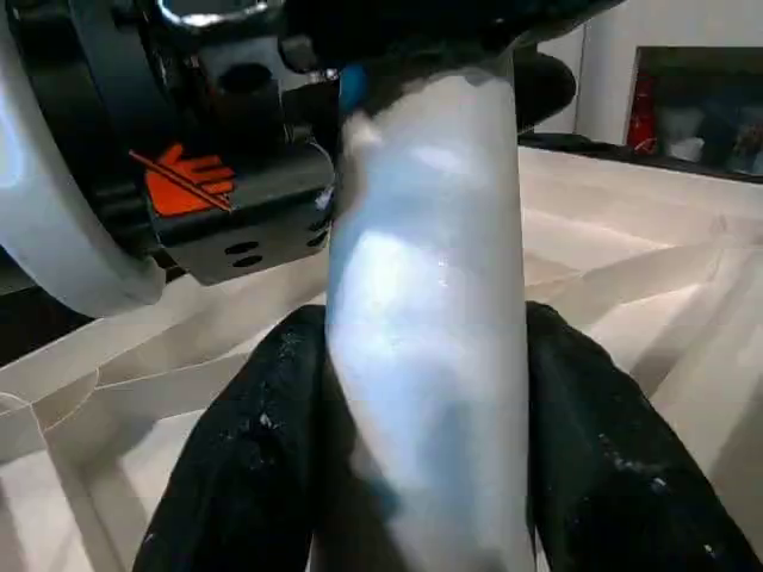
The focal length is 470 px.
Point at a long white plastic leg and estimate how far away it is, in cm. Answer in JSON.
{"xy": [427, 348], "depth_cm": 7.9}
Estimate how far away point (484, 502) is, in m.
0.075
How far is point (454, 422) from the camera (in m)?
0.076
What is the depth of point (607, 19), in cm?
53.5
